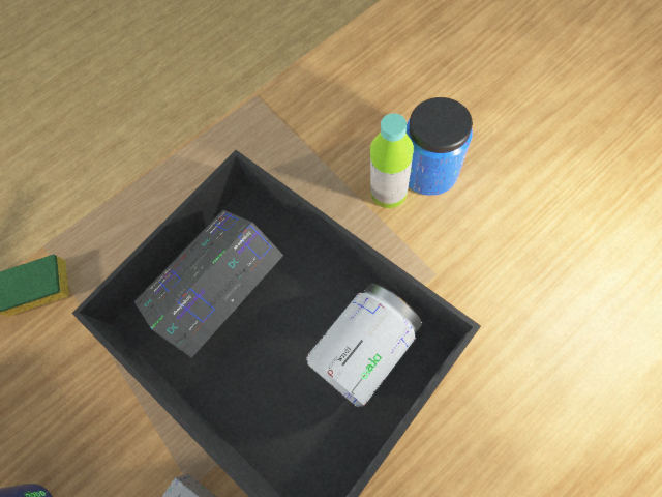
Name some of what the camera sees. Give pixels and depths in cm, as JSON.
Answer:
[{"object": "bottle", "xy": [390, 162], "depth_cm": 55.4}, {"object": "box", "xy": [208, 282], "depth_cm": 53.1}, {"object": "jar", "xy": [365, 343], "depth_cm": 50.3}]

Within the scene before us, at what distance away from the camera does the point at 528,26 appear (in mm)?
768

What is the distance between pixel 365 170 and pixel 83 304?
0.431 m

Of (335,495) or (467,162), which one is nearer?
(335,495)

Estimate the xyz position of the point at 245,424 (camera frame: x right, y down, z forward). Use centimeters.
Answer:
(-10.7, 22.1, 56.5)

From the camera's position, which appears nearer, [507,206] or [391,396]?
[391,396]

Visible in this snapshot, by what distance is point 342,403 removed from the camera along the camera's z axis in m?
0.564

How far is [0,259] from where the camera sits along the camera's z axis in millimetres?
1771

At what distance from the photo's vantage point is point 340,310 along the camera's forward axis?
0.608m

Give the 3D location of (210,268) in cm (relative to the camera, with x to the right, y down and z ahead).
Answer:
(-14.2, 2.4, 52.9)

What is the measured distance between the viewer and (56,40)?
2196 millimetres

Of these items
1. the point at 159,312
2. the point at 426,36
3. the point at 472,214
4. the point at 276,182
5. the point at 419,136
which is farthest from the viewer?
the point at 426,36

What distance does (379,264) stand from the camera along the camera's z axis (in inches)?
22.55

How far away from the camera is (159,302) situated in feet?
1.773

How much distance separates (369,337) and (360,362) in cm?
3.0

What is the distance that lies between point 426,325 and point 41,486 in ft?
1.715

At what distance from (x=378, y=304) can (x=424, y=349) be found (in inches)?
4.40

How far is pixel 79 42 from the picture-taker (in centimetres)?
217.7
